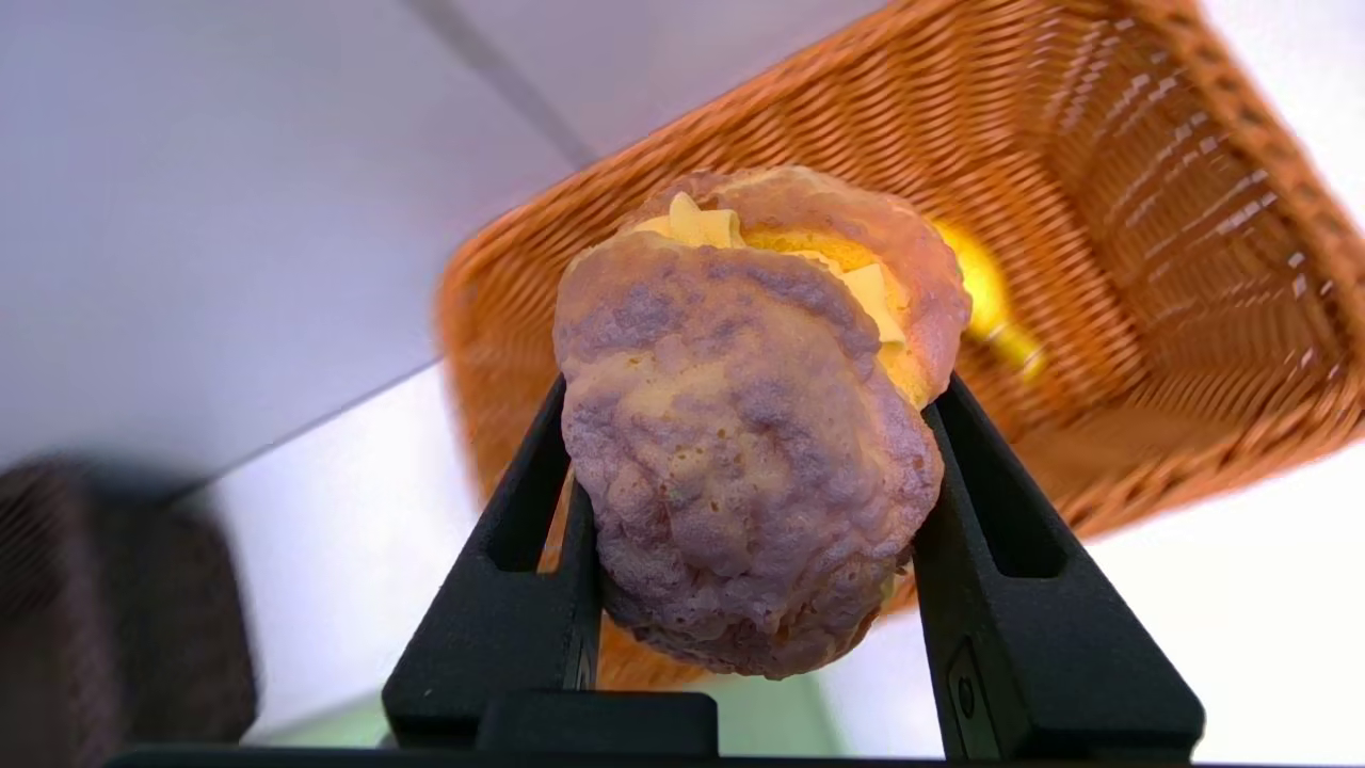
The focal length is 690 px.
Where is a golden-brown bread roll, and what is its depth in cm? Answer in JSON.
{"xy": [755, 374], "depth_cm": 8.7}
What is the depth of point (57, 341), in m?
0.278
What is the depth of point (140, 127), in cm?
20.4
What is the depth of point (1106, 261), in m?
0.282
